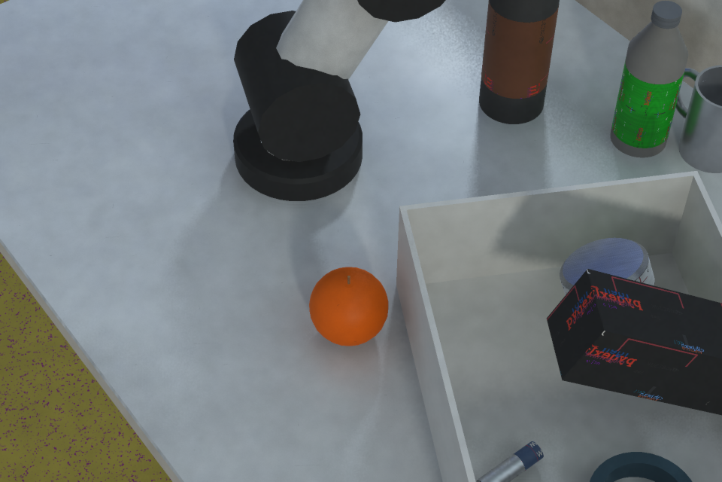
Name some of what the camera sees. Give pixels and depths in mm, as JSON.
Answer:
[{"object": "mug", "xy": [702, 120], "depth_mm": 1433}]

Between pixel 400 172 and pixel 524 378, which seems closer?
pixel 524 378

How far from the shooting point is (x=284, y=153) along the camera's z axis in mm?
1394

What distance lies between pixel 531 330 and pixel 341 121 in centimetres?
29.3

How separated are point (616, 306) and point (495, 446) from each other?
210mm

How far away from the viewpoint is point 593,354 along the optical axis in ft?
3.605

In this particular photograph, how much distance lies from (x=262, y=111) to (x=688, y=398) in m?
0.508

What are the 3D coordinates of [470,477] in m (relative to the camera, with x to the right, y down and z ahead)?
(0.089, 0.193, 1.082)

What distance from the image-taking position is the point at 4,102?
5.070 ft

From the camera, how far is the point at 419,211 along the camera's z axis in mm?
1280

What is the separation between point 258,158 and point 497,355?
0.345 meters

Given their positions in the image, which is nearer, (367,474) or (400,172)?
(367,474)

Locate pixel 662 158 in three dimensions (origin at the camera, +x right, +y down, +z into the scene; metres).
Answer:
(0.340, -0.093, 1.492)

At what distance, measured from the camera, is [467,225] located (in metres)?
1.308

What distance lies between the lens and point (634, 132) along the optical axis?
4.813 feet

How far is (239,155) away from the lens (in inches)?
56.89

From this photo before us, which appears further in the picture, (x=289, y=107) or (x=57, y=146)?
(x=57, y=146)

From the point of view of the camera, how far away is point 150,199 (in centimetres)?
144.5
